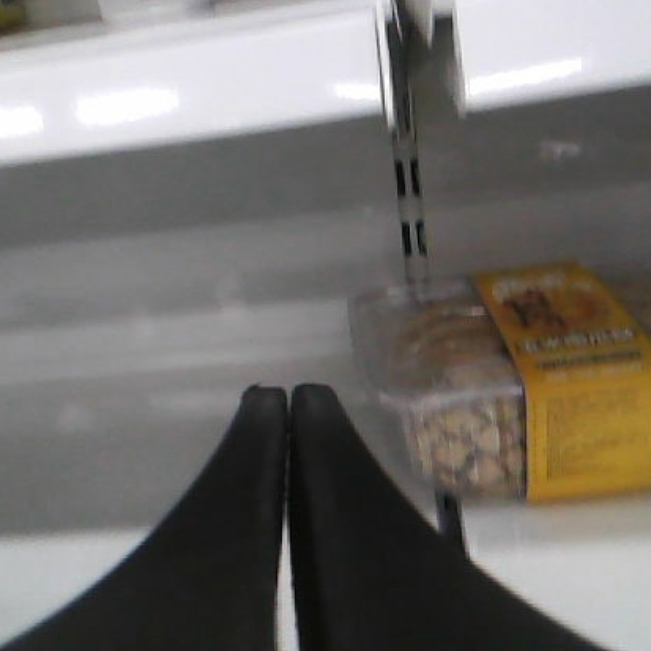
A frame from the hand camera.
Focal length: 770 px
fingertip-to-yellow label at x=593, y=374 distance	32.9 centimetres
